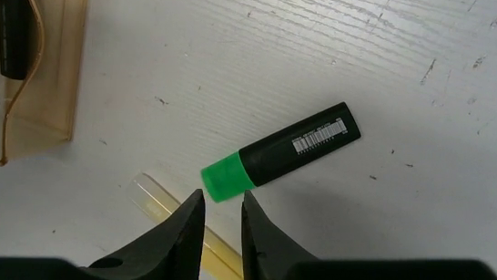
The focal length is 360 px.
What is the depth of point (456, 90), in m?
0.197
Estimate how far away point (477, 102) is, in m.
0.196
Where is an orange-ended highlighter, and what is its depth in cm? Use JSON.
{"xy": [15, 13], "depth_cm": 25.4}
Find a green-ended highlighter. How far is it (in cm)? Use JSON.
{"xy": [307, 140], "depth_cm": 21.6}
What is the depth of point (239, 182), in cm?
23.3
